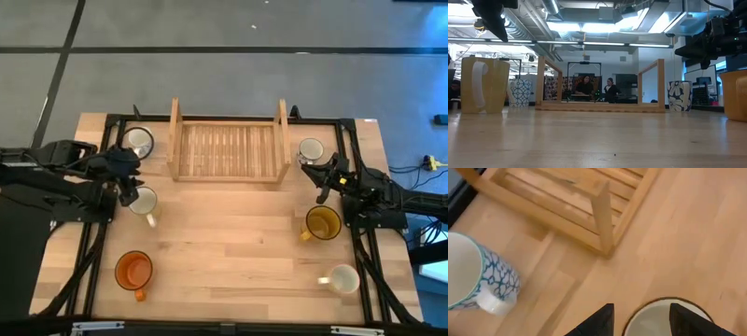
Does the rack seen at (579, 202) lie closer than 0.5 m to the tips of the claw?
1: No
2: Yes
Answer:
2
Distance from the end of the fingers to the blue-patterned mug seen at (464, 271), please.
1: 0.215 m
2: 0.468 m
Answer:
1
